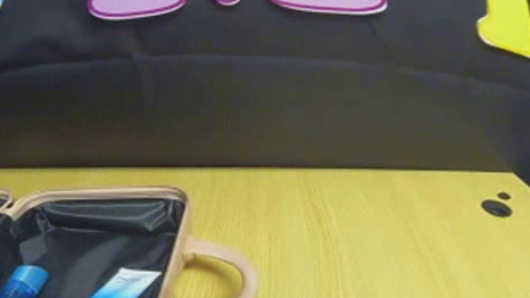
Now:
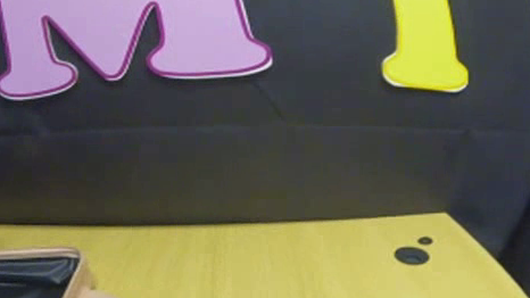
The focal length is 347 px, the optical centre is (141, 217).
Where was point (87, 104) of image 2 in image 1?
[191, 30]
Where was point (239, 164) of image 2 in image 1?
[343, 105]
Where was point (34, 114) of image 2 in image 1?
[130, 37]
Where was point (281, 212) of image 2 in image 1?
[374, 159]
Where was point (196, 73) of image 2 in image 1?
[315, 6]
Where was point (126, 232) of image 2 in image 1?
[219, 172]
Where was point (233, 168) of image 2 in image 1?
[338, 109]
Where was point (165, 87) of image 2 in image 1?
[282, 17]
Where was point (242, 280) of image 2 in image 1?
[354, 222]
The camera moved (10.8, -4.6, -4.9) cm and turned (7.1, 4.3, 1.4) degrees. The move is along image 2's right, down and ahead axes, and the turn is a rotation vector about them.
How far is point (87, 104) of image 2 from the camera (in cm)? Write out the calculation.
Same point in image 1: (191, 30)
Lens distortion: too large to triangulate
Estimated depth ≈ 44.1 cm
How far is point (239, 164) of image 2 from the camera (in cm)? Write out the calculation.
Same point in image 1: (343, 105)
Lens distortion: too large to triangulate
Estimated depth ≈ 48.4 cm
